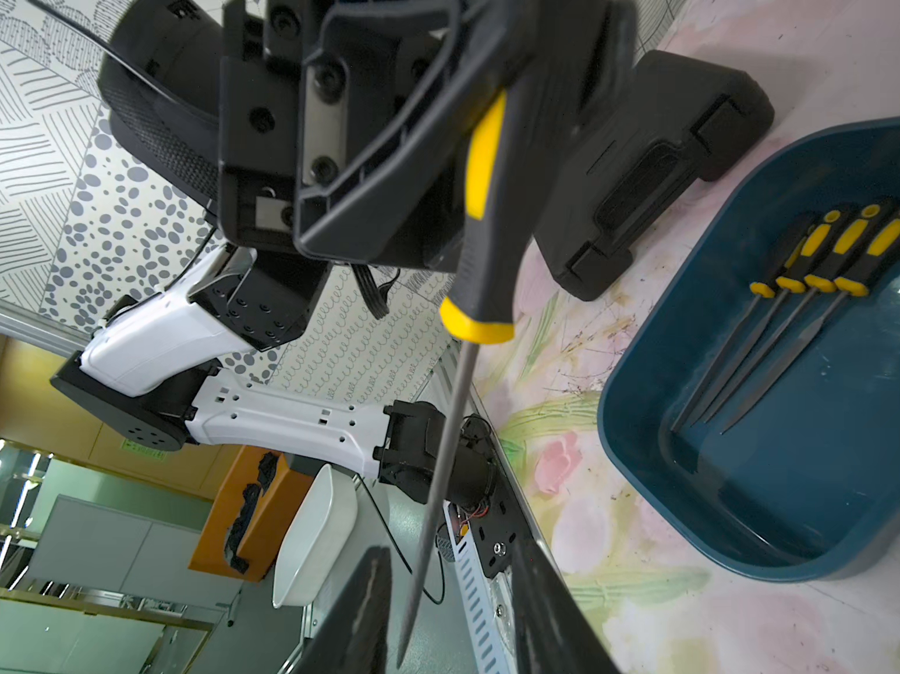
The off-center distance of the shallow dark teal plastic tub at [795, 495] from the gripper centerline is 21.2 centimeters to the right.
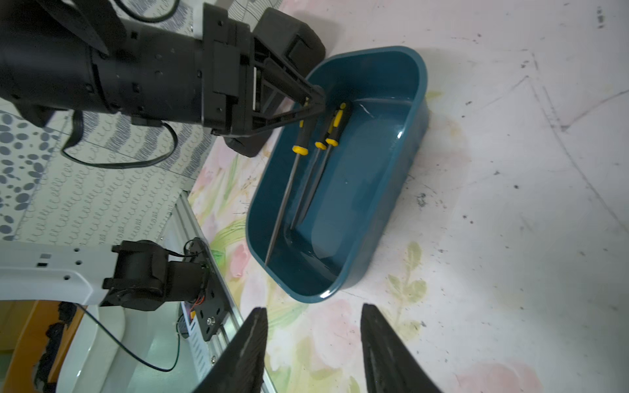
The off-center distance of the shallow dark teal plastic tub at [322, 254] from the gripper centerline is 1.2 centimeters to the right.
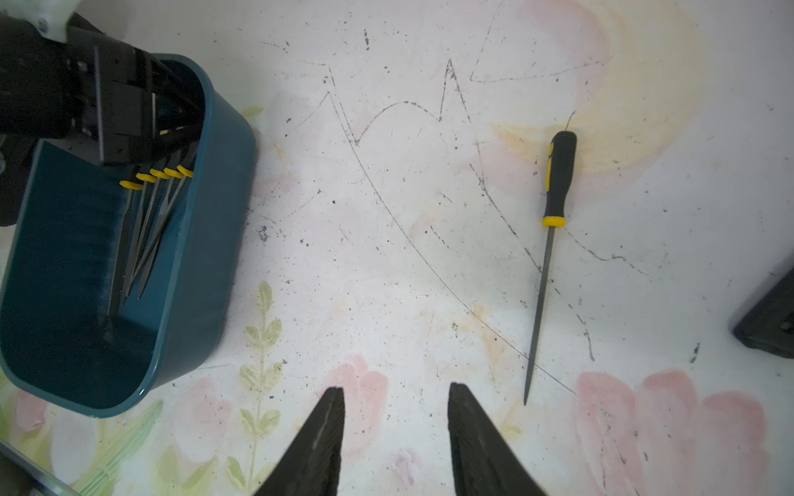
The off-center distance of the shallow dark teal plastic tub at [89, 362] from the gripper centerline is 25.7 centimeters to the left.
